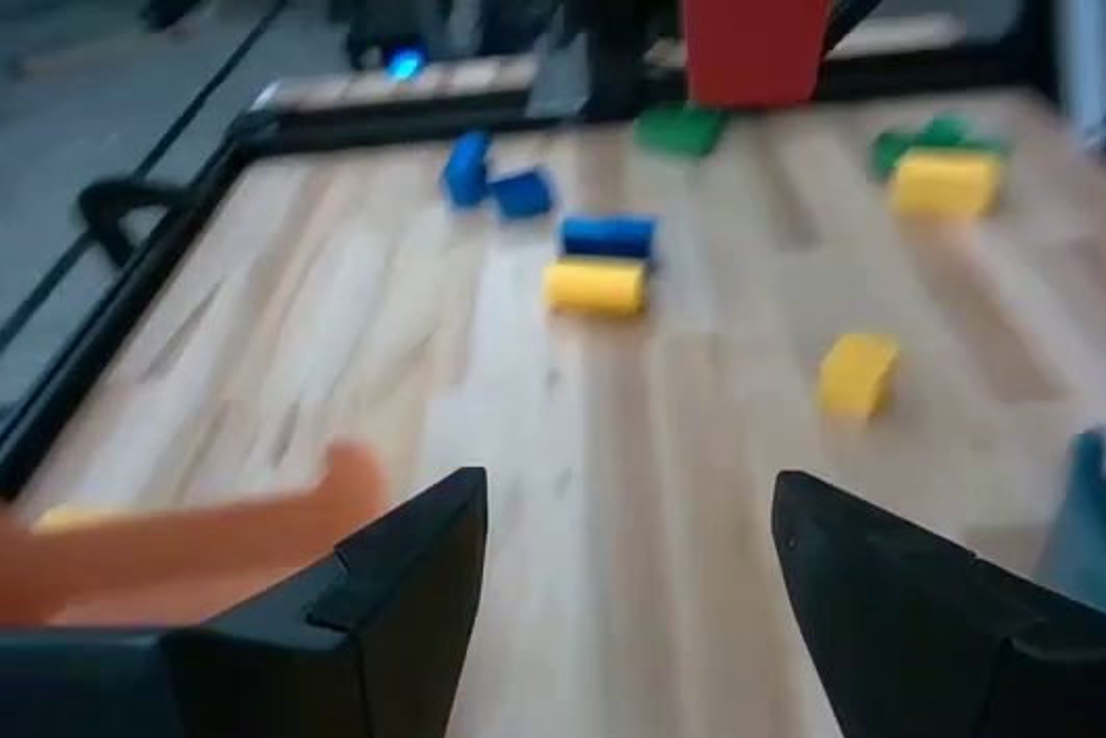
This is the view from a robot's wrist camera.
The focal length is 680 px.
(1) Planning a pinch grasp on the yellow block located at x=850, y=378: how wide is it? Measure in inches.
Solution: 1.3
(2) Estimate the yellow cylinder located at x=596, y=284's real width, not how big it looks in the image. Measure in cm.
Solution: 3.3
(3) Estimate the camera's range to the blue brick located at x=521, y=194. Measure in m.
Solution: 0.522
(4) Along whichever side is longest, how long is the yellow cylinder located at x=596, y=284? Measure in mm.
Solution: 63
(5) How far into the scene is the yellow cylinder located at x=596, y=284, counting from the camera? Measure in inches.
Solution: 16.8
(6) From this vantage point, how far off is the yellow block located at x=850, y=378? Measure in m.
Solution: 0.350
